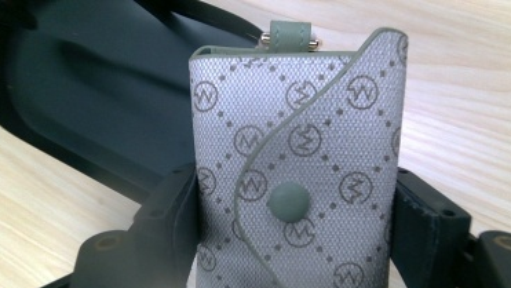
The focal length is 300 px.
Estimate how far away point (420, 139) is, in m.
0.207
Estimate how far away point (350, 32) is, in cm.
21.7
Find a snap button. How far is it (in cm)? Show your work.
Pixel: (299, 200)
Opposite edges: (267, 202), (309, 202)
Size in the image = 309 - 267 = 42 px
Physical size: about 1.1 cm
Distance = focal length * physical size / size in the image = 300 * 1.1 / 42 = 7.9 cm
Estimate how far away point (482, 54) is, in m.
0.198
